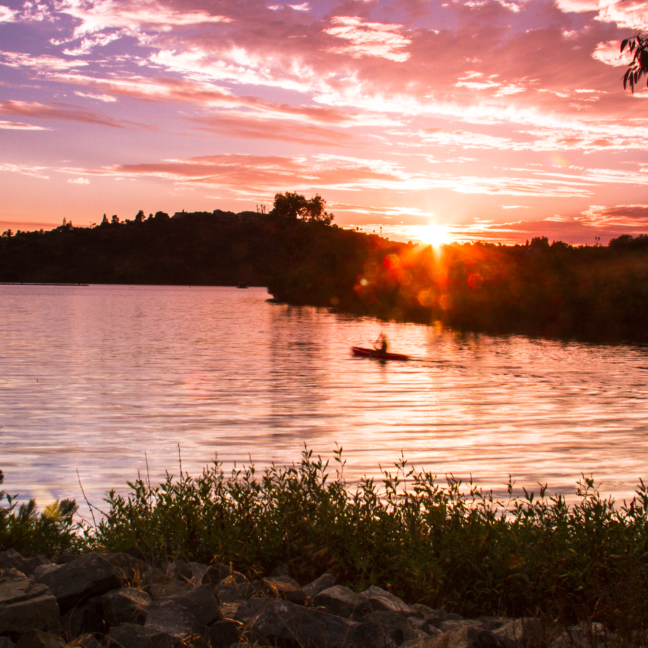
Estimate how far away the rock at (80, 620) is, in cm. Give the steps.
Edges: (60, 623), (103, 614)
Actual size ≈ 32.0 cm
Apparent size = sqrt((103 - 60)^2 + (623 - 614)^2) = 44 px
Focal length ≈ 670 px
Depth = focal length * actual size / apparent size = 670 * 32.0 / 44 = 487.3 cm
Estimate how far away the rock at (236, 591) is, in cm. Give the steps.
Edges: (214, 592), (255, 590)
Actual size ≈ 32.8 cm
Apparent size = sqrt((255 - 214)^2 + (592 - 590)^2) = 41 px
Depth = focal length * actual size / apparent size = 670 * 32.8 / 41 = 536.0 cm
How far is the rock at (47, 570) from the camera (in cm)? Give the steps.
Edges: (35, 582), (60, 565)
Actual size ≈ 24.5 cm
Apparent size = sqrt((60 - 35)^2 + (582 - 565)^2) = 30 px
Depth = focal length * actual size / apparent size = 670 * 24.5 / 30 = 547.2 cm
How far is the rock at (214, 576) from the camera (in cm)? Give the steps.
Edges: (203, 574), (230, 574)
Actual size ≈ 23.6 cm
Apparent size = 230 - 203 = 27 px
Depth = focal length * actual size / apparent size = 670 * 23.6 / 27 = 585.6 cm
